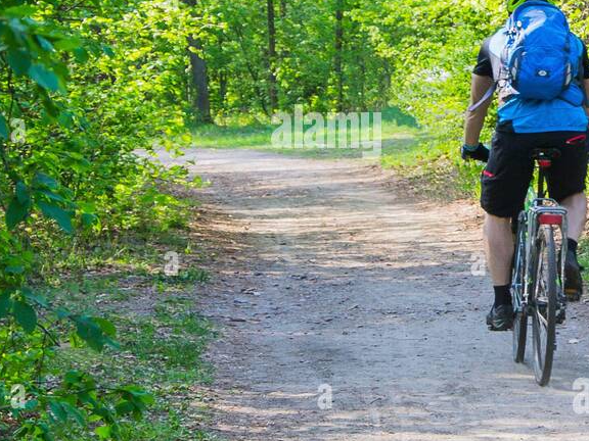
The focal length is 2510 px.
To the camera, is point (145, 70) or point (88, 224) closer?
point (88, 224)

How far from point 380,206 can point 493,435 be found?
2392cm

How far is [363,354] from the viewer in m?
19.3

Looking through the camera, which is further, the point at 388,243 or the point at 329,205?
the point at 329,205

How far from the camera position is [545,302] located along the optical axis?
16616mm

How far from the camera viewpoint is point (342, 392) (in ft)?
55.9

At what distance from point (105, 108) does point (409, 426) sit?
823cm

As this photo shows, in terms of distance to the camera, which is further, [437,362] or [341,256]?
[341,256]

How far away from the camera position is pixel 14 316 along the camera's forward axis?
7.95 metres

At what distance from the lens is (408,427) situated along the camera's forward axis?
1509 centimetres

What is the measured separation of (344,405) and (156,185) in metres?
18.9

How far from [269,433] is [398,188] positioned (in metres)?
27.5

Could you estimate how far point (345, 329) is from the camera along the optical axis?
70.0ft

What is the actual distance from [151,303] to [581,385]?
7.22 metres

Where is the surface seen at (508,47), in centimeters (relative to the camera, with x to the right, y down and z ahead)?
(142, -115, 1665)

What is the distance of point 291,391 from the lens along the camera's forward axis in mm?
17367

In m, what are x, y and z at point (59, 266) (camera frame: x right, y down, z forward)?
(-2.34, 0.46, 25.15)

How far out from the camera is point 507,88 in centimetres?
1677

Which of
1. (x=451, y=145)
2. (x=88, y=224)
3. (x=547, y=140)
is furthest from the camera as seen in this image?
(x=451, y=145)

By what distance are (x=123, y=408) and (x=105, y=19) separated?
11.7 m

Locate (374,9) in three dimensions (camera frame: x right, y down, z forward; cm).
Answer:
(214, -563, 6690)

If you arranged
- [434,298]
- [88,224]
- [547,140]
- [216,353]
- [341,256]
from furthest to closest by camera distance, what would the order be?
[341,256]
[434,298]
[216,353]
[547,140]
[88,224]

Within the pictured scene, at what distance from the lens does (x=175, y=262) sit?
88.7ft
